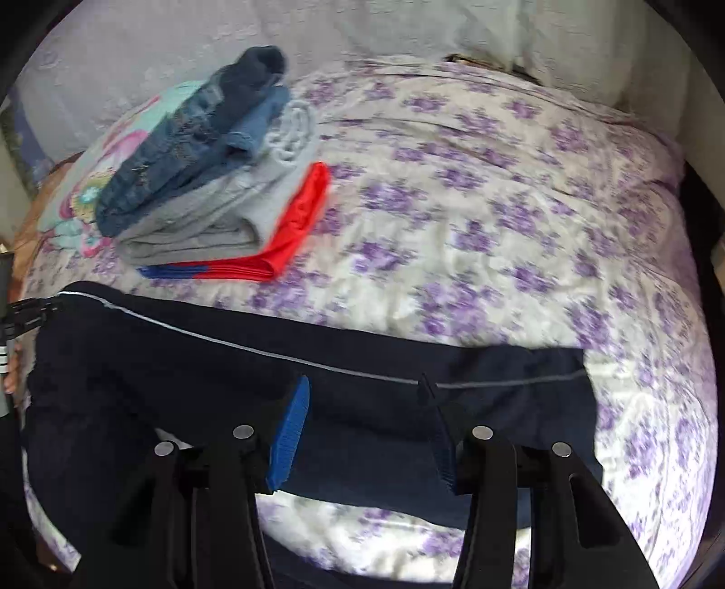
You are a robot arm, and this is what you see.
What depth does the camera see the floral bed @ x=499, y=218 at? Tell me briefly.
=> That's 28.1 centimeters.
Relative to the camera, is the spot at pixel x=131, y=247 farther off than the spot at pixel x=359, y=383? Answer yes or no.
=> Yes.
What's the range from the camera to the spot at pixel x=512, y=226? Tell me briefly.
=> Its depth is about 27.6 centimeters.
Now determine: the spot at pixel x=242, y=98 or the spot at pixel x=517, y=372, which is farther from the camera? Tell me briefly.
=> Probably the spot at pixel x=517, y=372.
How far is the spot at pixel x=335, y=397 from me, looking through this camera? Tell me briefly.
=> Approximately 20.0 centimeters.
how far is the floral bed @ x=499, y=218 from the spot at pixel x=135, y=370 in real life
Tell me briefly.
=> About 42.5 centimeters apart.
